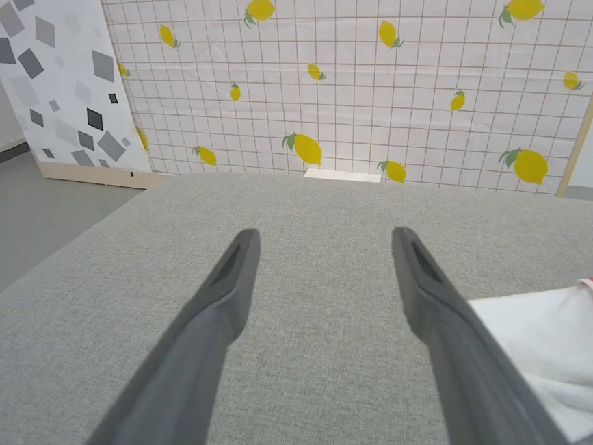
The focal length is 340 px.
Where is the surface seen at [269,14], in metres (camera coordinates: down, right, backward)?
(-0.517, -0.069, -0.807)

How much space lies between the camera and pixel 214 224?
0.372 metres

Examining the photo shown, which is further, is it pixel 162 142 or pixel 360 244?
pixel 162 142

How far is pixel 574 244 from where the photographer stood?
29.5cm

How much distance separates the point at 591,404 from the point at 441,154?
2.569 feet

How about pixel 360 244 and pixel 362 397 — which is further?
pixel 360 244

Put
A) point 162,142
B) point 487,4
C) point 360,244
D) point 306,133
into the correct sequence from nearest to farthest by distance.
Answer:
point 360,244, point 487,4, point 306,133, point 162,142

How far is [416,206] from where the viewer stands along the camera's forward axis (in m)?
0.376

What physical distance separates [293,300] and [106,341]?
0.463ft

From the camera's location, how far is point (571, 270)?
26.7 centimetres

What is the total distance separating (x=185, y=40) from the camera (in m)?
0.906

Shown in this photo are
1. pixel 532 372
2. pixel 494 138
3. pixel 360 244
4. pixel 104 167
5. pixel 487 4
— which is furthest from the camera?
pixel 104 167

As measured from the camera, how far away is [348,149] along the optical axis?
0.943 meters

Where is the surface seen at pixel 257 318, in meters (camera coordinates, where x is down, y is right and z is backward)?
(0.072, -0.030, -0.255)

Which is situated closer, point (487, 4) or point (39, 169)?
point (487, 4)

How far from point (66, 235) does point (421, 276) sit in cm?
121.1

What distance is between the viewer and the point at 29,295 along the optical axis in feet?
1.011

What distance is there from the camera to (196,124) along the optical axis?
1.044 m

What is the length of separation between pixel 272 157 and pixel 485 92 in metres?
0.600

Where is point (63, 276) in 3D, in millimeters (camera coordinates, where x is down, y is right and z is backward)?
(52, -224, -325)

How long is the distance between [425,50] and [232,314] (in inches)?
33.69

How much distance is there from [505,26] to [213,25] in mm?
705

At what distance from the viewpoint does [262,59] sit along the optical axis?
34.42 inches
